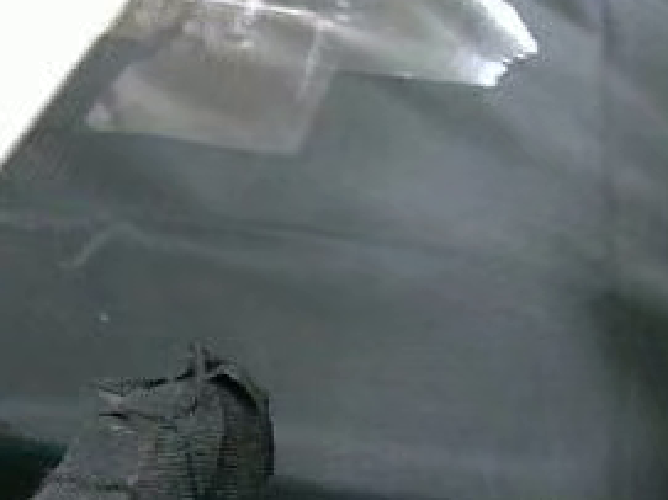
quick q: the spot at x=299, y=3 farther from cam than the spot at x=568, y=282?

yes

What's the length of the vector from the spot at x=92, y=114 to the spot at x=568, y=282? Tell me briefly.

Around 12.8 cm, point to point.

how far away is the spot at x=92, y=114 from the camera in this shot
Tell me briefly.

Roughly 26.4 cm.

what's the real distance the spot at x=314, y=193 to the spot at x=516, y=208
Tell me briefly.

Just about 4.9 cm.

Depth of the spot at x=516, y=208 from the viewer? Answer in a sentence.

Its depth is about 23.8 cm.

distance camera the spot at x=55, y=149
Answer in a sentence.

It's 25.3 cm away.

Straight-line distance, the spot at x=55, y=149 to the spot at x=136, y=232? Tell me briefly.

Around 3.8 cm, point to point.

